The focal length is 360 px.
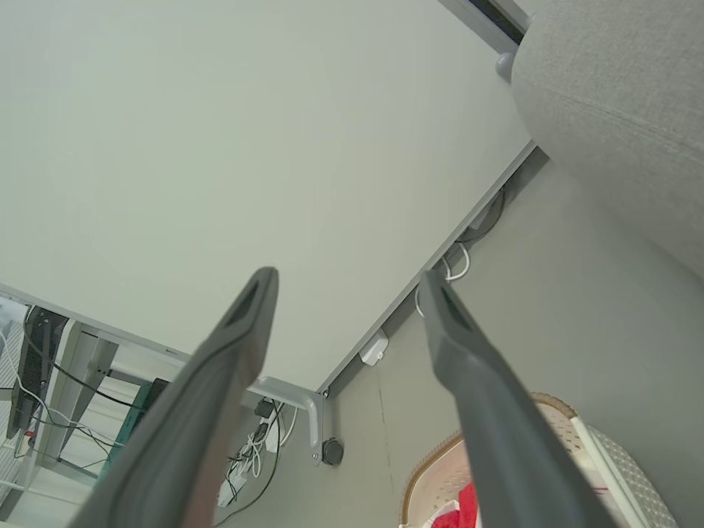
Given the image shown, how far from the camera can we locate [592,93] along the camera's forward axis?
0.264 metres

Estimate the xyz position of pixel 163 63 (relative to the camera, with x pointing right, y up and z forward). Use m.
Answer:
(-0.318, 0.339, 0.589)

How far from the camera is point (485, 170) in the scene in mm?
745

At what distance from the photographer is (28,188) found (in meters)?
0.672

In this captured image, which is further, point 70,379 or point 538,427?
point 70,379

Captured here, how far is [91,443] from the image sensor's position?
137.2 cm

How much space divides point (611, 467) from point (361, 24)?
0.679 metres

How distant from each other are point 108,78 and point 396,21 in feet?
1.631

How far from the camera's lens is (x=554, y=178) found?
0.727 meters

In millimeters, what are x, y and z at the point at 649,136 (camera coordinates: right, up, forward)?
(185, 79, 216)

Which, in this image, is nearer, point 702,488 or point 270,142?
point 702,488

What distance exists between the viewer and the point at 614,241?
557 millimetres

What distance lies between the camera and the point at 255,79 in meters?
0.617

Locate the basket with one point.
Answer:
(552,411)

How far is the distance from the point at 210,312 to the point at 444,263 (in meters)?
0.598

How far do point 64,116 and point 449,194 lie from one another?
2.442ft

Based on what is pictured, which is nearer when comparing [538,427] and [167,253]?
[538,427]

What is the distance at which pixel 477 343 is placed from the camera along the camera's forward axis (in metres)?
0.077
